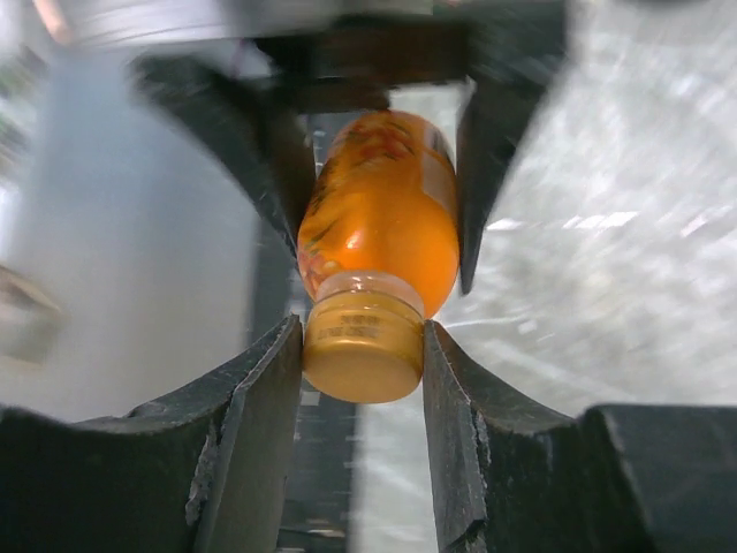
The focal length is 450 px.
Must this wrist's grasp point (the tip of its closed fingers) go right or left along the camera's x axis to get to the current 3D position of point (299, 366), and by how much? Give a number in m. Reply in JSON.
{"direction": "left", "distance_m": 0.019}

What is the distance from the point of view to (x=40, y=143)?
1.912ft

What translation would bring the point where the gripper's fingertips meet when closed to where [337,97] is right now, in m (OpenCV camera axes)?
(-0.009, -0.082, 0.014)

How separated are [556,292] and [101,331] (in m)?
0.45

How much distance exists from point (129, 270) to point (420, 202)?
433 mm

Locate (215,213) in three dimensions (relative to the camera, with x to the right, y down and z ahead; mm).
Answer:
(-167, -63, 469)

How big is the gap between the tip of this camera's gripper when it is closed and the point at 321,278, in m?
0.03

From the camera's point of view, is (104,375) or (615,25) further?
(104,375)

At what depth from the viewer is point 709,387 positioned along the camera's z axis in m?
0.31

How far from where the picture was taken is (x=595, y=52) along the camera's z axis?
395 mm

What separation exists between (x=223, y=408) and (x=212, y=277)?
397 mm

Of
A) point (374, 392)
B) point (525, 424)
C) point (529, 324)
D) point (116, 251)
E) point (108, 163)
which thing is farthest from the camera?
point (108, 163)

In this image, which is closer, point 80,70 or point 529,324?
point 529,324

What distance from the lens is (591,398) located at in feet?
1.08

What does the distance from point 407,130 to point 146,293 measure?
0.40 metres

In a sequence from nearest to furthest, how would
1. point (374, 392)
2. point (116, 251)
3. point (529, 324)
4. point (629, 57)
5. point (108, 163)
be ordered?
point (374, 392), point (529, 324), point (629, 57), point (116, 251), point (108, 163)

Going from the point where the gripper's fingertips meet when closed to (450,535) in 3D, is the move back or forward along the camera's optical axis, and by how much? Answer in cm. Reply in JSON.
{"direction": "back", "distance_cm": 6.1}

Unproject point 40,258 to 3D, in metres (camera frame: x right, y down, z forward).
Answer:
(-0.399, -0.018, 0.531)

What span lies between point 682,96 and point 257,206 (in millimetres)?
372

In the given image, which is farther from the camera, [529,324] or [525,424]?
[529,324]

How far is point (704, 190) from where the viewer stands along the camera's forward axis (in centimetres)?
34.2

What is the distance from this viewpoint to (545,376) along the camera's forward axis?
0.34 meters

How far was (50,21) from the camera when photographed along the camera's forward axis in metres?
0.64

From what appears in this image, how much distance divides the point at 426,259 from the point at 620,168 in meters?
0.29

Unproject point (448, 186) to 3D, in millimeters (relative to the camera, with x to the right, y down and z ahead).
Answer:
(27, -33, 171)

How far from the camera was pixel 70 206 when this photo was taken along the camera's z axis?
537 mm

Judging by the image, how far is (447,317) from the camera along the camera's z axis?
37.6 centimetres
